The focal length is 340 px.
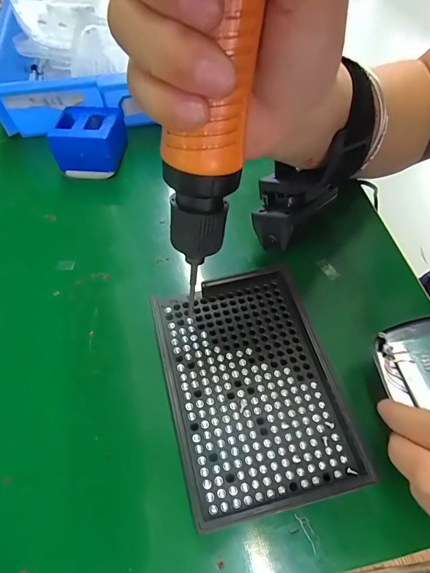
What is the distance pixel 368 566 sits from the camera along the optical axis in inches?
5.87

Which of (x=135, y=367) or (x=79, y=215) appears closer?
(x=135, y=367)

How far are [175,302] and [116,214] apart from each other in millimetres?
111

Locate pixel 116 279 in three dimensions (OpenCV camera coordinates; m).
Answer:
(-0.072, -0.003, 0.254)

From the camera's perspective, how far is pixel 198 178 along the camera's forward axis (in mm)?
144

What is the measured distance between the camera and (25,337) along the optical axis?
8.95 inches

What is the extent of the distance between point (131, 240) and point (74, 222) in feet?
0.167

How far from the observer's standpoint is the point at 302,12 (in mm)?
119

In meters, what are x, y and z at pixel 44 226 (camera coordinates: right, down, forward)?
(-0.137, -0.045, 0.287)

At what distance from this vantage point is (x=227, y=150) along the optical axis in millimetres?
142

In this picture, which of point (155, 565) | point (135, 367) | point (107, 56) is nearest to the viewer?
point (155, 565)

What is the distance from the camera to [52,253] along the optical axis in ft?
0.883

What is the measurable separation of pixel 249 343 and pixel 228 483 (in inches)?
3.18

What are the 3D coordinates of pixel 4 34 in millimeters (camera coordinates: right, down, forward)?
(-202, -235, 372)

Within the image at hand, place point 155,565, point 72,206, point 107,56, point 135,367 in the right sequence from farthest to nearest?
point 107,56 → point 72,206 → point 135,367 → point 155,565

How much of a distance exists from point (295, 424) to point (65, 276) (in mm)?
192

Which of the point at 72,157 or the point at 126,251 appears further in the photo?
the point at 72,157

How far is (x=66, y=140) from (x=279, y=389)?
0.257 m

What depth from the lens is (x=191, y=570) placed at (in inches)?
5.85

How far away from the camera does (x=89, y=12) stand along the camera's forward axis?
0.387m

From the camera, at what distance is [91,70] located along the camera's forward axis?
0.378 m

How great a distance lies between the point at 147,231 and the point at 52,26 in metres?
0.264

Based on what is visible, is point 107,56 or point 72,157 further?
point 107,56
